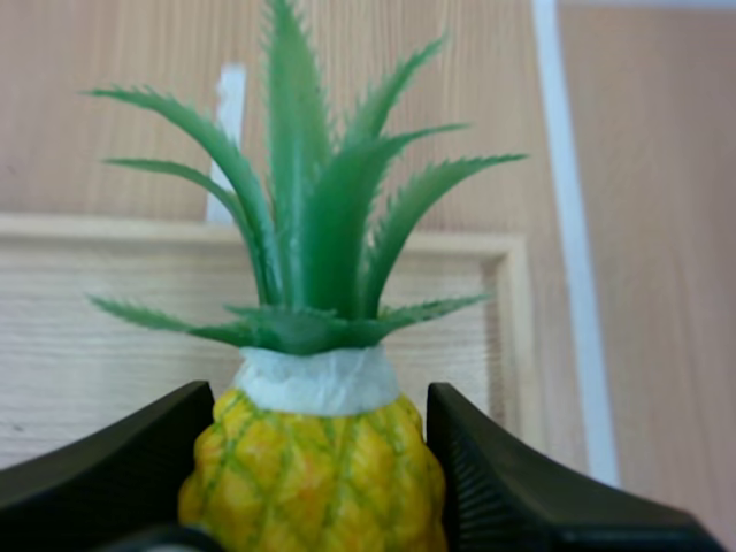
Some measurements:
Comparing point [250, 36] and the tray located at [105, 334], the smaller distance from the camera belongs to the tray located at [105, 334].
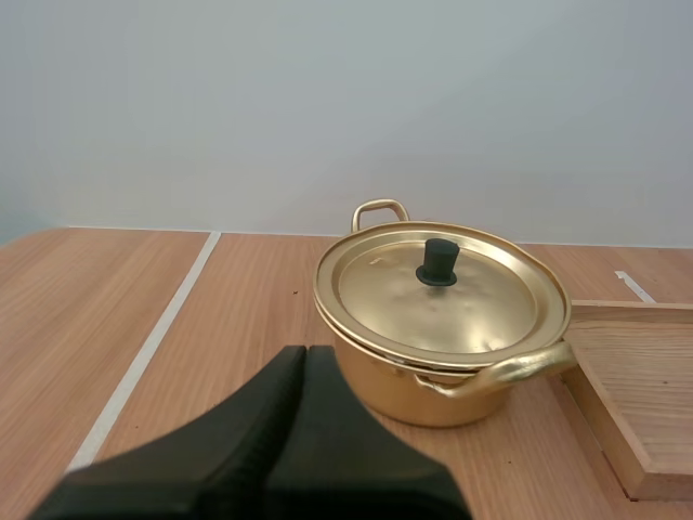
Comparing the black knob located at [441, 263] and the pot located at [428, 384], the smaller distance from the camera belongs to the pot.
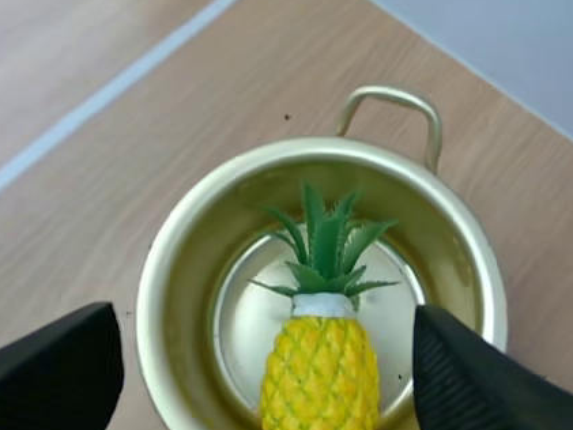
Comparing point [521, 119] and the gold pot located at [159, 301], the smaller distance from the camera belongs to the gold pot located at [159, 301].
